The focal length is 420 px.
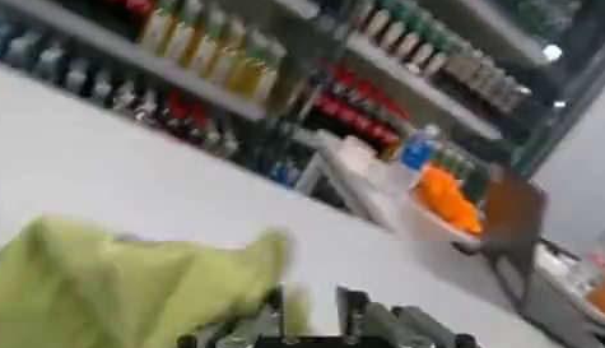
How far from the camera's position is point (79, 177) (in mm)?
410

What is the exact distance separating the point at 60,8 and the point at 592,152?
9.900 feet

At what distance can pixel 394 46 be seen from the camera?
1522 mm

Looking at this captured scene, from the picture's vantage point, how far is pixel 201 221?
0.47 meters

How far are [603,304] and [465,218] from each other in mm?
554

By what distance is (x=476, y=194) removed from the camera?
1800 mm

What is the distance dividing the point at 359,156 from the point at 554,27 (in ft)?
3.54

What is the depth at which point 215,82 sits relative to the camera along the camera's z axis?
1.32 meters

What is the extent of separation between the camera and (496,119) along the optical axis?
181.4 centimetres

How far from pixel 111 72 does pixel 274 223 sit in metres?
1.05

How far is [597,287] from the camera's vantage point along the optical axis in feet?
4.40

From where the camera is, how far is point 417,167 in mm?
1063

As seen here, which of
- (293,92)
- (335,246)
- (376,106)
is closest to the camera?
(335,246)

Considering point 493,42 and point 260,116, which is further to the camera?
point 493,42

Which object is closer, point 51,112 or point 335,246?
point 51,112

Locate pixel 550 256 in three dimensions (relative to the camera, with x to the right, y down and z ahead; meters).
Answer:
(0.981, 0.328, 1.671)

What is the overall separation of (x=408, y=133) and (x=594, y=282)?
0.79 m

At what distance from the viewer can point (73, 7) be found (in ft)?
3.66

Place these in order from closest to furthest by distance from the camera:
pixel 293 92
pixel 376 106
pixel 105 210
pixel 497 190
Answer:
1. pixel 105 210
2. pixel 497 190
3. pixel 293 92
4. pixel 376 106

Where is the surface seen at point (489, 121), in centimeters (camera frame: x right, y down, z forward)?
(78.9, -21.8, 180.9)

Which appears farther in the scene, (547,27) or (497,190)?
(547,27)

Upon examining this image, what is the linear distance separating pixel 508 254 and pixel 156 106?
107.6 centimetres

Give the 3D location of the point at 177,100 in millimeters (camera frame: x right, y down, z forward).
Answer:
(-413, -243, 1389)
